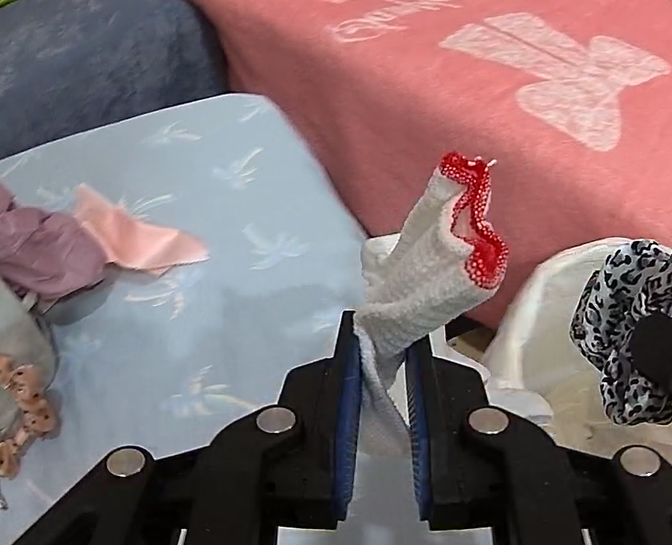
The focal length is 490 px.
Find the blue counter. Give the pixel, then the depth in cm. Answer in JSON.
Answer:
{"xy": [184, 390], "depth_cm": 29.2}

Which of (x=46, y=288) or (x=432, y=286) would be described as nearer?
(x=432, y=286)

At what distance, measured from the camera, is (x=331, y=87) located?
51.8 cm

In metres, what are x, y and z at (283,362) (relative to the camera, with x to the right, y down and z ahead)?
(-0.033, 0.057, 0.306)

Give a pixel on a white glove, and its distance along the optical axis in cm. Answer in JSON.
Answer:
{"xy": [424, 286], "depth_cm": 10.3}

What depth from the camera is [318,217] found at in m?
0.382

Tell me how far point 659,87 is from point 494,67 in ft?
0.701

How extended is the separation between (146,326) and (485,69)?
38.0cm

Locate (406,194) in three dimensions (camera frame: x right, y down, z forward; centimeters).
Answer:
(7.6, -8.4, 52.2)

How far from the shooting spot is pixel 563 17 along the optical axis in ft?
1.765

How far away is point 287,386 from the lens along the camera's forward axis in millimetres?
97

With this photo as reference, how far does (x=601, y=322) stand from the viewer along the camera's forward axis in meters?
0.150

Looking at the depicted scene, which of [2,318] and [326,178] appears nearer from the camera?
[2,318]

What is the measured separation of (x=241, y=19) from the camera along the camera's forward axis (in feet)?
1.895

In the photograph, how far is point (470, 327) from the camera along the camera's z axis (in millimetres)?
548

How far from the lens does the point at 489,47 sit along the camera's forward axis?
46.8cm

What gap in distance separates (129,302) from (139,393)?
71 millimetres

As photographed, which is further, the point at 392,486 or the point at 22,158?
the point at 22,158

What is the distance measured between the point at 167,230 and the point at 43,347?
12.5cm

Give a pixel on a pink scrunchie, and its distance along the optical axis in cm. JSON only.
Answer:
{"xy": [3, 413], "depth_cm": 24.3}
